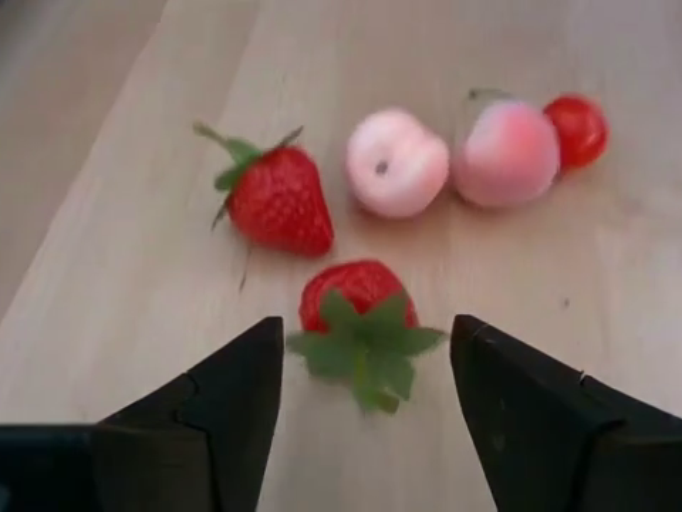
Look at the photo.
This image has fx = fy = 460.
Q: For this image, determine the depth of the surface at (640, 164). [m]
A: Approx. 0.170 meters.
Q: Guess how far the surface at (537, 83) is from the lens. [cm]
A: Approx. 19.1 centimeters.
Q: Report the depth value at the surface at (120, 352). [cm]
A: Approx. 13.7 centimeters.
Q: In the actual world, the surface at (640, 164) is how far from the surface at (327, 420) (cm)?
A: Approx. 14.4 centimeters.
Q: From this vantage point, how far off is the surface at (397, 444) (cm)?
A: Approx. 12.4 centimeters.
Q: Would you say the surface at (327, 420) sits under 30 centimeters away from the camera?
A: Yep.
